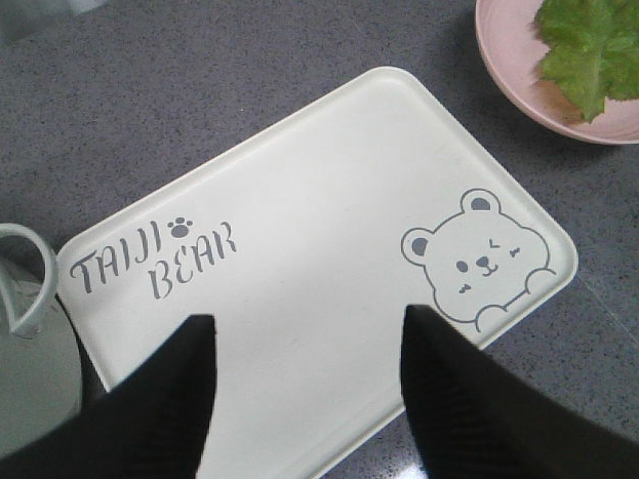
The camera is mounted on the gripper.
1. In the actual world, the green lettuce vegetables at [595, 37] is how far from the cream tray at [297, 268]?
about 0.371 meters
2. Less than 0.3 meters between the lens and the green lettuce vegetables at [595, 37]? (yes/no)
no
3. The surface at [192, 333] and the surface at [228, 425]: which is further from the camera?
the surface at [228, 425]
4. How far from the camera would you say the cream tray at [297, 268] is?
about 0.421 meters
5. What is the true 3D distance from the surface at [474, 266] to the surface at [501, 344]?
about 0.065 meters
